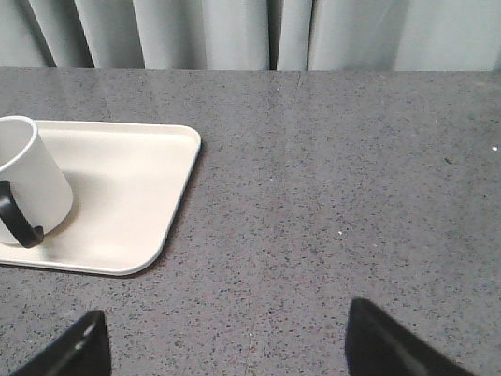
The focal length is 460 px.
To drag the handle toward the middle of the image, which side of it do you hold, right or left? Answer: right
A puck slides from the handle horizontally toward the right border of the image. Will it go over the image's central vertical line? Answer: yes
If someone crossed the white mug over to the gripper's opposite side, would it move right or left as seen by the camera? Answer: right
